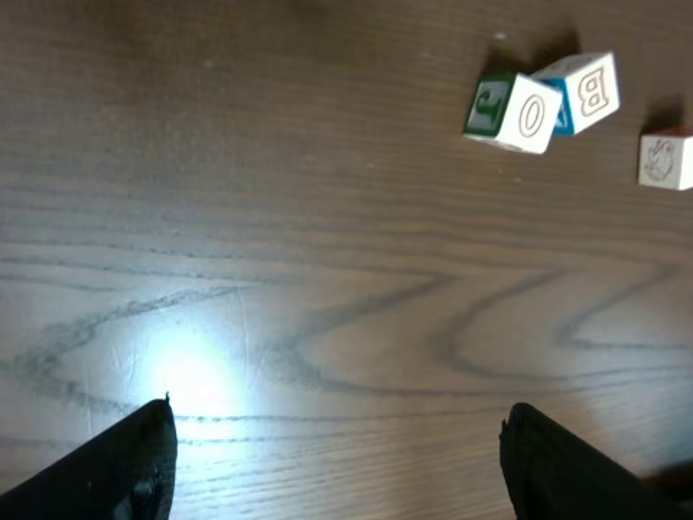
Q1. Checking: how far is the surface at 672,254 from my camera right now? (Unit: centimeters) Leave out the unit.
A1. 33.3

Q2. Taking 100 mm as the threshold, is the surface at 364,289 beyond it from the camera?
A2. yes

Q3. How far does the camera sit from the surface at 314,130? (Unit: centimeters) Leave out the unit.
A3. 21.6

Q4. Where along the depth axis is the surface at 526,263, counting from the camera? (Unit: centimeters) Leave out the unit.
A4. 28.5

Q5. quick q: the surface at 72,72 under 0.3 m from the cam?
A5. yes

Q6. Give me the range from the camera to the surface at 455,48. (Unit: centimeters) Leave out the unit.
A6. 23.0

